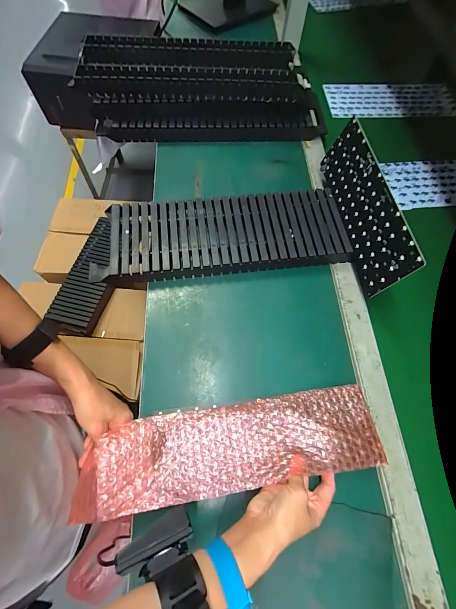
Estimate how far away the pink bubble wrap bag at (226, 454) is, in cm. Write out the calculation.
Opposite edges: (78, 479), (372, 419)
Physical size ≈ 36.3 cm
Size in the image = √((372 - 78)² + (479 - 419)²) = 300 px
Focal length ≈ 290 px
Distance from the camera = focal length · physical size / size in the image = 290 · 36.3 / 300 = 35.1 cm
